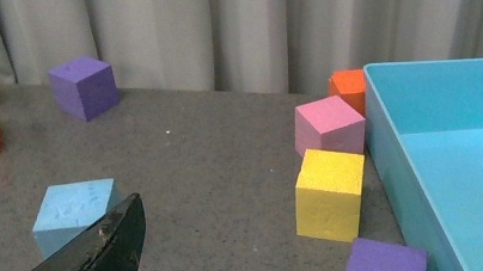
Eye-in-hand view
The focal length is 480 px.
Query: right or left: where does the turquoise bin at pixel <472, 136> have to go to get to the purple cube at pixel <84, 87>?
Result: left
Query: Which way in the image, up or down, should the robot move the purple cube at pixel <84, 87> to put it at the turquoise bin at pixel <472, 136>?
Result: down
Query: Estimate the width of the purple cube at pixel <84, 87>: is it above 4 centimeters? True or false?
Result: True.
